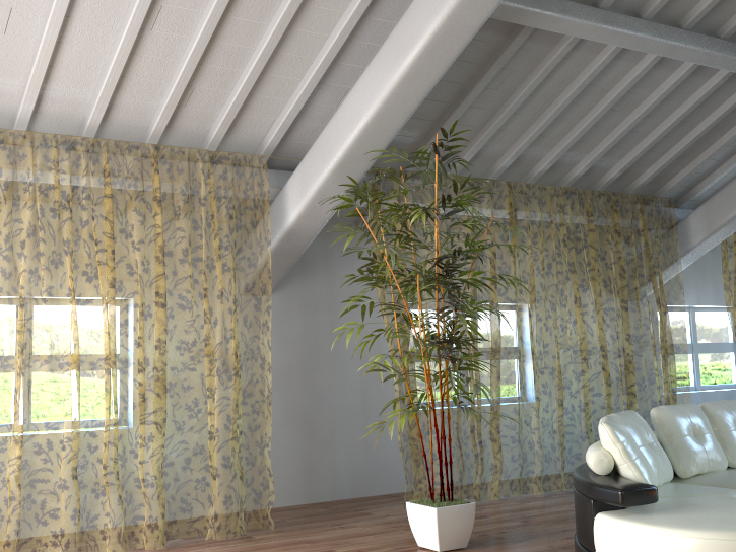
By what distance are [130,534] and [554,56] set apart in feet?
25.5

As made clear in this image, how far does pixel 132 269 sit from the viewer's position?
11.7 metres

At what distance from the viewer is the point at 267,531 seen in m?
6.10

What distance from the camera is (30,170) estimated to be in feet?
37.9

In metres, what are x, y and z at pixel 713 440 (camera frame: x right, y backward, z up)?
(2.10, -5.63, -1.00)

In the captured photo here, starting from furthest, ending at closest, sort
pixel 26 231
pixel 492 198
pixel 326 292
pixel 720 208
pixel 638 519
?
pixel 26 231 > pixel 492 198 > pixel 720 208 > pixel 326 292 > pixel 638 519

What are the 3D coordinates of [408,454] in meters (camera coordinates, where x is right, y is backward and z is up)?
(0.46, -10.40, -2.02)

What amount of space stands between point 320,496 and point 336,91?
3247 mm

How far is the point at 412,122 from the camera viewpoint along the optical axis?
6679 millimetres

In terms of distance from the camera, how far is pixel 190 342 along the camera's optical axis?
11.5 metres

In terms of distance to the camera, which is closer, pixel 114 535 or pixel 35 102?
pixel 35 102

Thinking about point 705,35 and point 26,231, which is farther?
point 26,231

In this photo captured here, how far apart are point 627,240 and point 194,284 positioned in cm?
623

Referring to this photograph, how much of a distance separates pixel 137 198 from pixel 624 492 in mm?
9068

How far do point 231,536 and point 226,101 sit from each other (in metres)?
6.09

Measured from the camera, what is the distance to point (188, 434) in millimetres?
11340

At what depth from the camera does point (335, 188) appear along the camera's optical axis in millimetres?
6100

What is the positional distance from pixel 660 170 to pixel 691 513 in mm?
4668

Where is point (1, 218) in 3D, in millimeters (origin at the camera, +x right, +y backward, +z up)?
(-5035, -12146, 786)

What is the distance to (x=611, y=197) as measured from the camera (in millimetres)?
12784

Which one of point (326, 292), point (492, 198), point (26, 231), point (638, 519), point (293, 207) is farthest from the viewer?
point (26, 231)

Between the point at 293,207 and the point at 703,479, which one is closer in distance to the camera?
the point at 703,479

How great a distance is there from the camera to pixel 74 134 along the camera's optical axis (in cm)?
575
